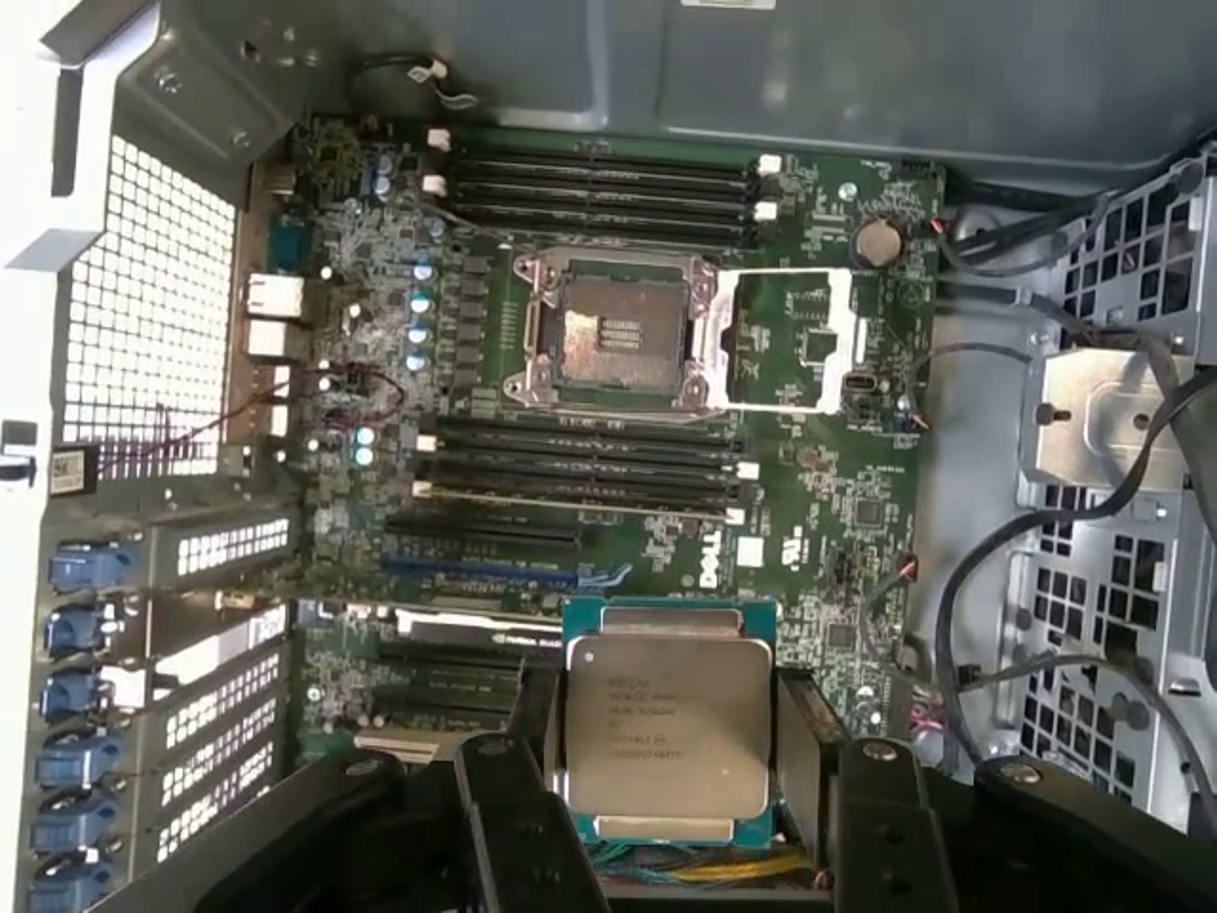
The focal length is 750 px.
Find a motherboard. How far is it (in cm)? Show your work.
Pixel: (611, 362)
Opposite edges: (303, 425), (918, 466)
Apparent size = √((918 - 303)² + (466 - 425)²) = 616 px
Physical size ≈ 28.6 cm
Depth = focal length × physical size / apparent size = 750 × 28.6 / 616 = 34.8 cm
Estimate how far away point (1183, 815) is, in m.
0.268
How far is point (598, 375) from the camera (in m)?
0.346
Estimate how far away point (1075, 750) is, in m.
0.315
